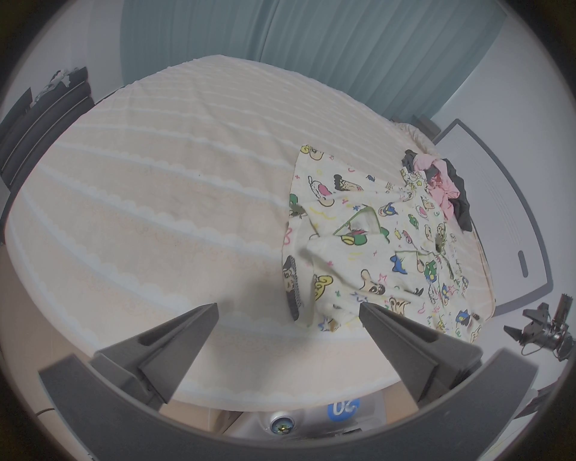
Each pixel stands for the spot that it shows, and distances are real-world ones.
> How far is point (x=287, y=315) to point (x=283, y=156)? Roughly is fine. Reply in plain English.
Between point (x=287, y=315) and point (x=283, y=156), the distance is 0.25 meters.
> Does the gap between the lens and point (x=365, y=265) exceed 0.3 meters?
no
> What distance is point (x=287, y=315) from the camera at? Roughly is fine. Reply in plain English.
In this image, the depth of point (x=287, y=315) is roughly 0.15 meters.
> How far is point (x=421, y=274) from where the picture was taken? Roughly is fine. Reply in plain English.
In camera coordinates, point (x=421, y=274) has a depth of 0.24 meters.
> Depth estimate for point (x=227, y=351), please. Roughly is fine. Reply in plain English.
The distance between the lens and point (x=227, y=351) is 0.11 meters.
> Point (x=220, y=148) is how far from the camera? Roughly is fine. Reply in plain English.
Seen from the camera, point (x=220, y=148) lies at a depth of 0.22 meters.
